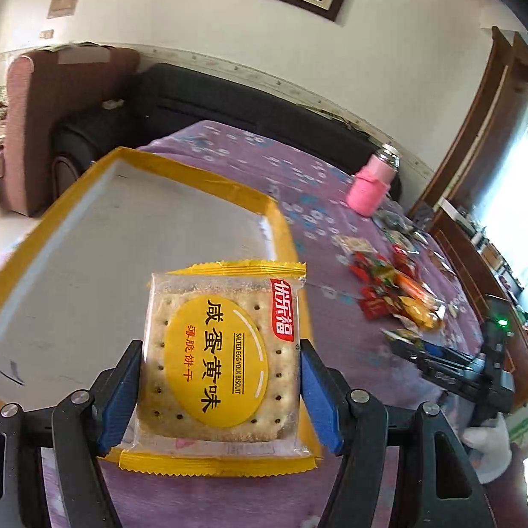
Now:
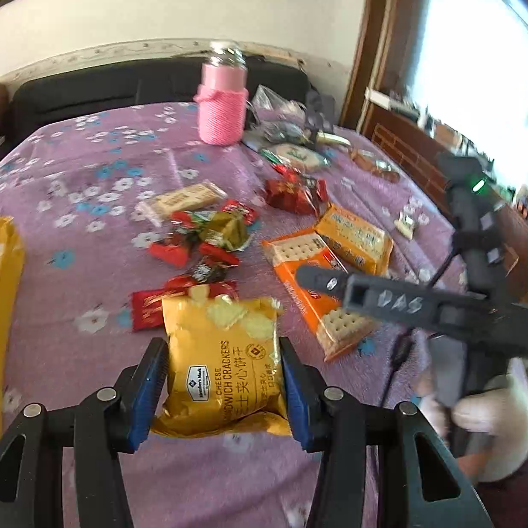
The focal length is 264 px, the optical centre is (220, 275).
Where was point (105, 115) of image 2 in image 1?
[269, 142]
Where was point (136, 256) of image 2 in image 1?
[340, 266]
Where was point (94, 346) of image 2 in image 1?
[334, 306]
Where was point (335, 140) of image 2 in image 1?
[421, 238]
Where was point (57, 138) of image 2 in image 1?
[234, 141]
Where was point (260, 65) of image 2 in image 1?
[364, 143]
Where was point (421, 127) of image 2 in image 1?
[474, 243]
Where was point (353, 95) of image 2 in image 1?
[427, 196]
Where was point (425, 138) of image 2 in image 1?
[473, 253]
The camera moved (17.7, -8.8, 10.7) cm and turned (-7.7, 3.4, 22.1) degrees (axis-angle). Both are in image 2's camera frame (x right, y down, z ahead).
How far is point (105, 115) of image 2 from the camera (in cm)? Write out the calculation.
Same point in image 1: (269, 142)
Lens distortion: too large to triangulate
Estimated depth: about 43.2 cm
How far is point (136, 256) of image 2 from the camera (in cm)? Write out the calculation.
Same point in image 1: (340, 266)
Lens distortion: too large to triangulate
Estimated depth: about 19.9 cm
